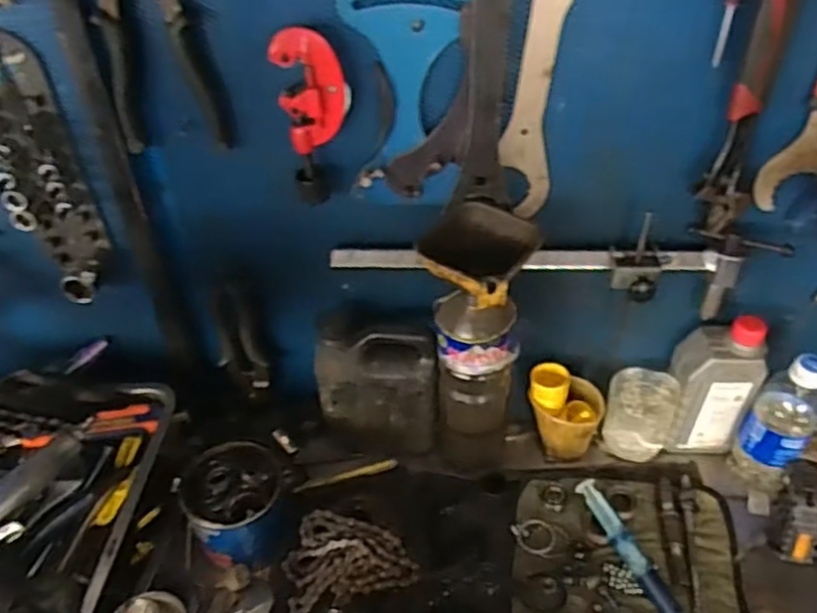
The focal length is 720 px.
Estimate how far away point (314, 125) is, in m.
0.604
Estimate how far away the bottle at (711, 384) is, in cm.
78.4
